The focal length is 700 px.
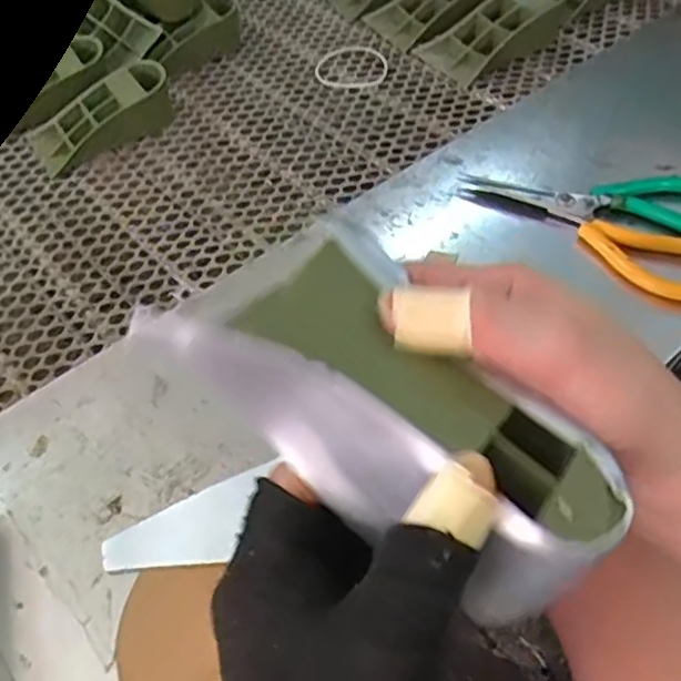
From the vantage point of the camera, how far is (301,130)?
1.988 feet

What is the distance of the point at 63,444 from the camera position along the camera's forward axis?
39.5 cm

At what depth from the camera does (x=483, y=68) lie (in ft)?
2.018

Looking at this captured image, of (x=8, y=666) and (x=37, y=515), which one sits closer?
(x=8, y=666)

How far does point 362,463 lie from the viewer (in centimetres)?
20.7

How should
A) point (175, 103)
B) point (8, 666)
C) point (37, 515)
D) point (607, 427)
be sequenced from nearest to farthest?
point (607, 427) < point (8, 666) < point (37, 515) < point (175, 103)

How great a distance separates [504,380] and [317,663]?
0.316 feet

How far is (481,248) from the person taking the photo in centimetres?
46.2

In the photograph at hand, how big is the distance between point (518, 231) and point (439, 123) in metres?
0.166

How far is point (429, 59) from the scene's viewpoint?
64.9 centimetres

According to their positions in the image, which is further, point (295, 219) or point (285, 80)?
point (285, 80)

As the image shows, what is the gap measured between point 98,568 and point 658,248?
15.27 inches

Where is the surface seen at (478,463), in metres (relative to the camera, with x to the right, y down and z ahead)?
(0.036, 0.032, 0.180)

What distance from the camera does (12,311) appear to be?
494 mm

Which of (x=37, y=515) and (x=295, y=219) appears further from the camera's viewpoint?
(x=295, y=219)

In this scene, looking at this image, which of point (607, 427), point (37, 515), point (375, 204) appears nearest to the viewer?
point (607, 427)

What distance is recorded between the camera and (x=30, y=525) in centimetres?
36.7

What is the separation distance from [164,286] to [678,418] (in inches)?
14.18

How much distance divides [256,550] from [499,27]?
1.899 feet

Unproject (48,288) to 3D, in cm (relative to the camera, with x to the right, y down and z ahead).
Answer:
(-21.2, -3.7, 50.5)

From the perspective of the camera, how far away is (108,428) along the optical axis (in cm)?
40.1

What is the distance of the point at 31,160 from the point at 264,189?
211mm

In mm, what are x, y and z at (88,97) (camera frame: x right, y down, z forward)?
(-217, -210, 600)
